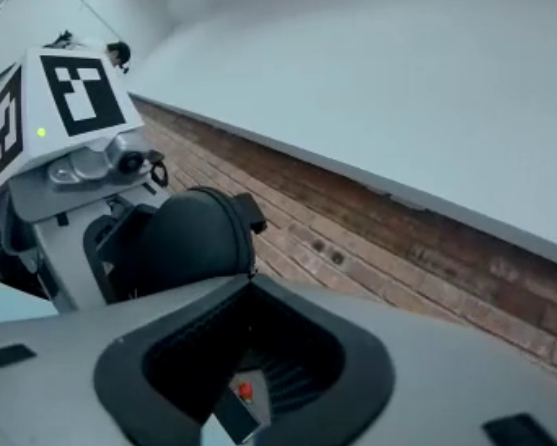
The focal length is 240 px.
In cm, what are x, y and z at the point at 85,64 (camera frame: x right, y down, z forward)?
(-12.2, -9.4, 10.6)

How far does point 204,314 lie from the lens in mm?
84

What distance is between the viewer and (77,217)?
116 mm

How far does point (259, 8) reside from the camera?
5.270ft

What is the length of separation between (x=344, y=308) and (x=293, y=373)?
3.3cm

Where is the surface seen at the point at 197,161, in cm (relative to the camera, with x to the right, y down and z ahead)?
(-46.3, -34.0, 133.3)

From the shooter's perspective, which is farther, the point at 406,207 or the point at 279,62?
the point at 279,62

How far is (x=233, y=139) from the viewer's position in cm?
125.1

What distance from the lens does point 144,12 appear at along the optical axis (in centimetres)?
283.0

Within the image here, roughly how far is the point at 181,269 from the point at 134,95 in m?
3.299

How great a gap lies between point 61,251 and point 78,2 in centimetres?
512.3

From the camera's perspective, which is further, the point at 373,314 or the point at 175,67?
the point at 175,67

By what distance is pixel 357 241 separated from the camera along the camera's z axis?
0.729 m

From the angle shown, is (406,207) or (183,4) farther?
(183,4)

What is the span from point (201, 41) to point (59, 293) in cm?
270.7

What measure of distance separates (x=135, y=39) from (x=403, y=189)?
15.670 feet

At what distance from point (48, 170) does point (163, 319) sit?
0.346 feet

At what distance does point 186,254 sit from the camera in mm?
126

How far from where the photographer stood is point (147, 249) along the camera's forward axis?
0.425 ft

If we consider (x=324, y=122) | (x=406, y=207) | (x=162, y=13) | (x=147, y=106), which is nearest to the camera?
(x=406, y=207)

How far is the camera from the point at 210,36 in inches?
73.71

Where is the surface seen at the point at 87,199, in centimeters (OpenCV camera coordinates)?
(-11.2, -0.9, 12.2)

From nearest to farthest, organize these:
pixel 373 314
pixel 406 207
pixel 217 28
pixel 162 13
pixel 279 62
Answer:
pixel 373 314 < pixel 406 207 < pixel 279 62 < pixel 217 28 < pixel 162 13
